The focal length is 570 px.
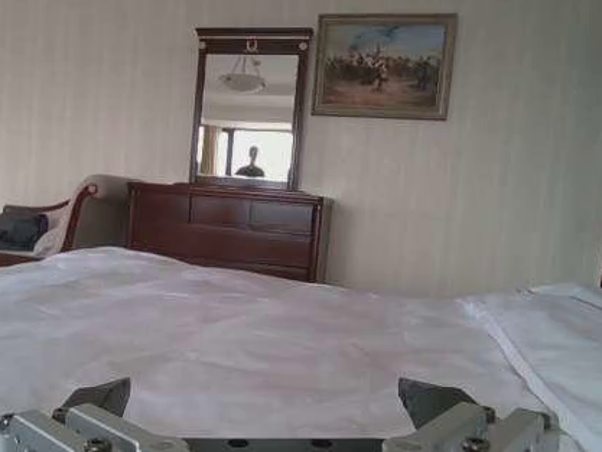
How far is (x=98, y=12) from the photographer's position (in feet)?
12.479

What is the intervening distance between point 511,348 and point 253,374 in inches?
17.92

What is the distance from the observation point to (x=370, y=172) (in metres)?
3.564

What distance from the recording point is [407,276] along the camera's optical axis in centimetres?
354.1

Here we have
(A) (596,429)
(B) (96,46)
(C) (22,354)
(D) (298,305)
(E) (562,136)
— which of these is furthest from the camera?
(B) (96,46)

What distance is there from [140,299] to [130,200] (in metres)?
2.359

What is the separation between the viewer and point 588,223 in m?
3.382

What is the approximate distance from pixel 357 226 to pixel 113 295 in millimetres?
2616

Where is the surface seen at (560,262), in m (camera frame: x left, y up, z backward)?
(-1.482, -0.215, -3.408)

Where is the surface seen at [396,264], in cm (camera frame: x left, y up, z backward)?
(-57.5, -24.5, -355.1)

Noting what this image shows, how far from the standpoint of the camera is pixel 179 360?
715 millimetres

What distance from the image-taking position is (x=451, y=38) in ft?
11.367

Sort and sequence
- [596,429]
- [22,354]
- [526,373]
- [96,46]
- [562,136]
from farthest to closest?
[96,46] → [562,136] → [526,373] → [22,354] → [596,429]

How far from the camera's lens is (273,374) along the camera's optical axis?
706 mm

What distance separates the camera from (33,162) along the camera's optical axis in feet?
12.826

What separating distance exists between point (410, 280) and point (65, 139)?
253.3 cm

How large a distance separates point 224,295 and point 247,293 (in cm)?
8.0

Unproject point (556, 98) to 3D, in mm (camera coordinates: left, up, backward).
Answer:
(-1429, 710, -3395)

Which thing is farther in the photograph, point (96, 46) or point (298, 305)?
point (96, 46)

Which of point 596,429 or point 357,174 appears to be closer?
point 596,429

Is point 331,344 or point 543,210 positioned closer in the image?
point 331,344

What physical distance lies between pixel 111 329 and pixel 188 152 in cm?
302.0

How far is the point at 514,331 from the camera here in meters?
0.978
